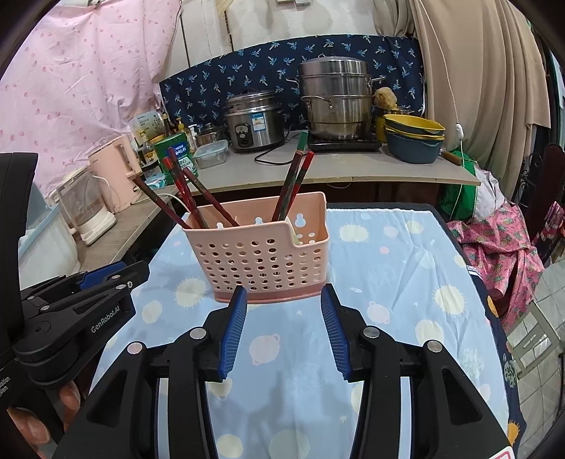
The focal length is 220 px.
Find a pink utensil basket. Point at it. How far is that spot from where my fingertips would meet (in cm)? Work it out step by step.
Where the fingertips would meet: pixel (285, 297), depth: about 12.9 cm
Pink utensil basket: pixel (257, 255), depth: about 27.3 cm
Ahead = object depth - fingertip depth = 27.3 - 12.9 = 14.4 cm
Right of the fingertips: about -3.4 cm
Down from the fingertips: about -1.3 cm
Distance = sqrt(ahead^2 + right^2 + down^2) = sqrt(14.4^2 + (-3.4)^2 + (-1.3)^2) = 14.9 cm
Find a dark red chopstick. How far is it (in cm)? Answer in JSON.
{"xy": [138, 180], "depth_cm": 18.9}
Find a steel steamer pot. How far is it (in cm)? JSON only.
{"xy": [336, 87], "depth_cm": 60.3}
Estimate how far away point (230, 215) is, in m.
0.28
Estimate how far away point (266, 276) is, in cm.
29.8
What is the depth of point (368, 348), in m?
0.07
